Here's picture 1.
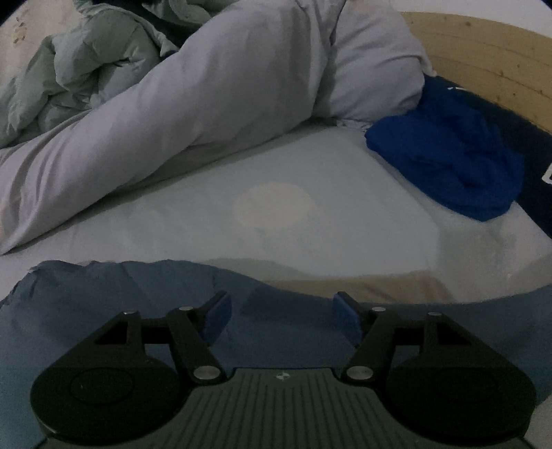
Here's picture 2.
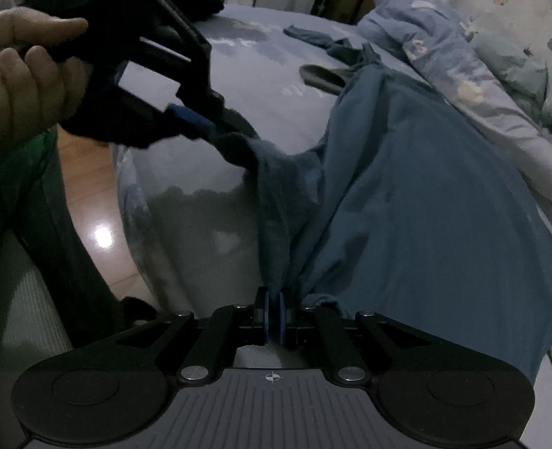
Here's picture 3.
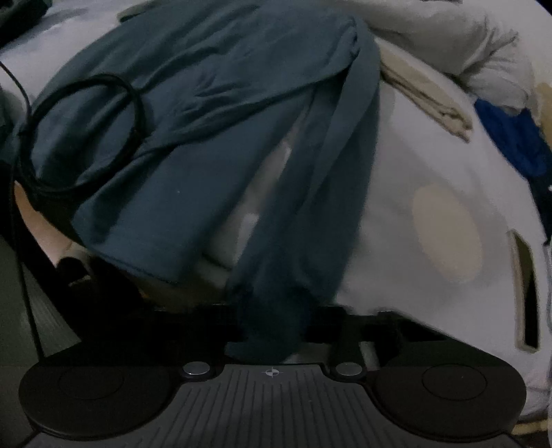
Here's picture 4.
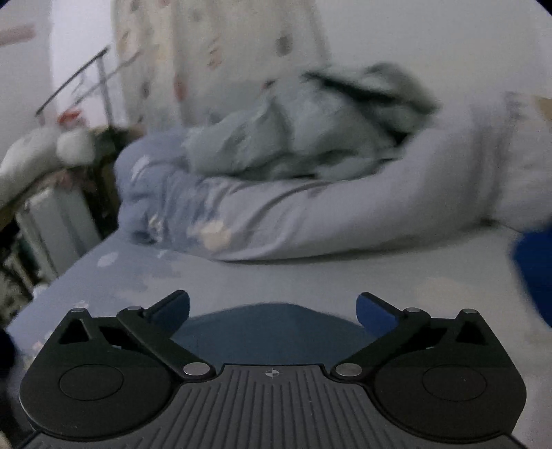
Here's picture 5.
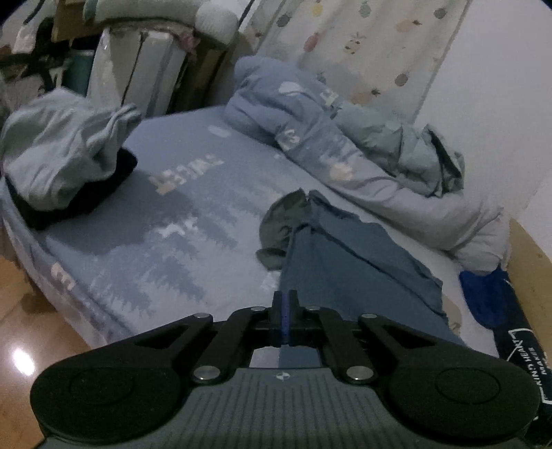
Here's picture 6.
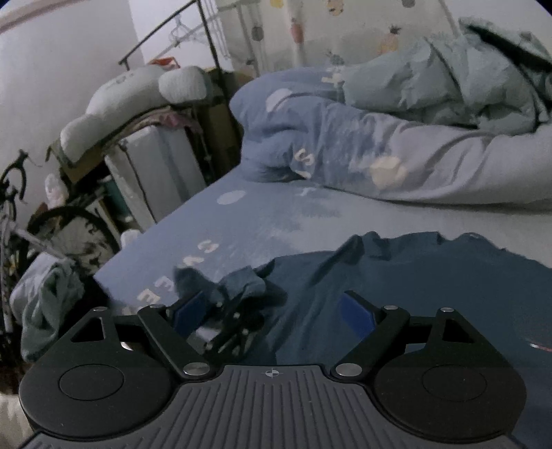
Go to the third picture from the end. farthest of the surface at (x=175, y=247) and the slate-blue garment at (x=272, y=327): surface at (x=175, y=247)
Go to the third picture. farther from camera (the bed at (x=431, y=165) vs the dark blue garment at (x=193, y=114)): bed
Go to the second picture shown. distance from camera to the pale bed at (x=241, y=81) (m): 0.309
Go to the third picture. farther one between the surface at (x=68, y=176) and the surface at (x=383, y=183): surface at (x=383, y=183)
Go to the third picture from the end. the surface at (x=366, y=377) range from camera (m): 0.052
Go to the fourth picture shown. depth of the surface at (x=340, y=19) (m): 0.717
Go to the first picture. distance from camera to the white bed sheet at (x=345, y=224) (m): 0.239
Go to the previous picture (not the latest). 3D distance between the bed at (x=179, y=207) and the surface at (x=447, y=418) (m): 0.496
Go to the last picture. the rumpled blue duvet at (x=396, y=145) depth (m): 0.473
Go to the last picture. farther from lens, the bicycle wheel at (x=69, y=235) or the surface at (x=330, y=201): bicycle wheel at (x=69, y=235)
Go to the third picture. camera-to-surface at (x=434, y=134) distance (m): 0.273
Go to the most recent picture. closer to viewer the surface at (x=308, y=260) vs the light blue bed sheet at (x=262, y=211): surface at (x=308, y=260)
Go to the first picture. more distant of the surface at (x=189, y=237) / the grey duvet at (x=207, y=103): grey duvet at (x=207, y=103)
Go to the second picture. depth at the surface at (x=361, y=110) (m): 0.272
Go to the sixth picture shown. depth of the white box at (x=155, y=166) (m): 0.997
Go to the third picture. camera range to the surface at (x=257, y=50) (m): 0.226
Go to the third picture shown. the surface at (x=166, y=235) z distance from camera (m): 0.135
